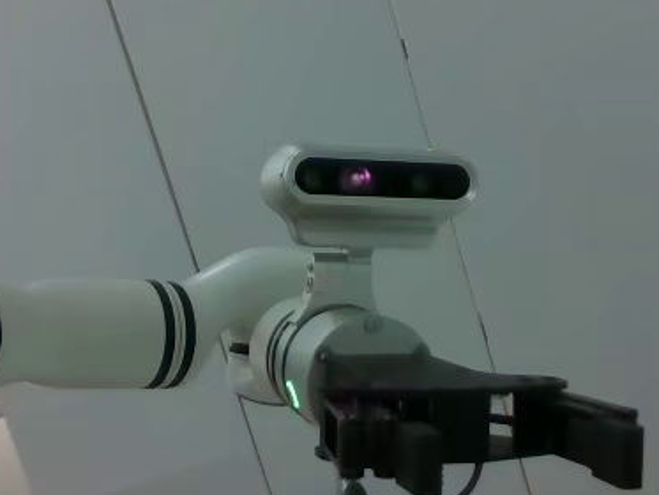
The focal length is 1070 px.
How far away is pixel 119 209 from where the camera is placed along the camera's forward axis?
1.465m

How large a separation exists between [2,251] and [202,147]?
1.094ft

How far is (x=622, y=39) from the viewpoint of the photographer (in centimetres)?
128.0

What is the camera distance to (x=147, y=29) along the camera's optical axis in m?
1.415

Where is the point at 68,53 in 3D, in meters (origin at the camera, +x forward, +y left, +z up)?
(1.444, 0.349, 0.258)

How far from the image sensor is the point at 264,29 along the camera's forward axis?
1378mm

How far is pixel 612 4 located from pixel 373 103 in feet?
1.008

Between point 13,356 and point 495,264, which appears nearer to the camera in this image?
point 13,356

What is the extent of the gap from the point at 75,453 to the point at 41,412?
75 mm

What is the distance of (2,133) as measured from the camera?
4.861 feet

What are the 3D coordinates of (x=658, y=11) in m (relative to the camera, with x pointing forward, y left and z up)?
(1.263, -0.382, 0.274)

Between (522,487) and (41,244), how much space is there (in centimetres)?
73.6

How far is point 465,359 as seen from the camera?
1.398 m

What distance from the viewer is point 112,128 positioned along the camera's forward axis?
1450mm

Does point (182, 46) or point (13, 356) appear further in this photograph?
point (182, 46)

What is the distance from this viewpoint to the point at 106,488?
5.012 feet

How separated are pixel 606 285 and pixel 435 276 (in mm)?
214

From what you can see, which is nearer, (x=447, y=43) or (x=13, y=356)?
(x=13, y=356)

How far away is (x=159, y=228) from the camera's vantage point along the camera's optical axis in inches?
57.37

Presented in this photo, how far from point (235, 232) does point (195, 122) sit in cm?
15.4

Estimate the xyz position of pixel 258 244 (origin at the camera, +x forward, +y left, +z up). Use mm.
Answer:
(1431, 95, 4)
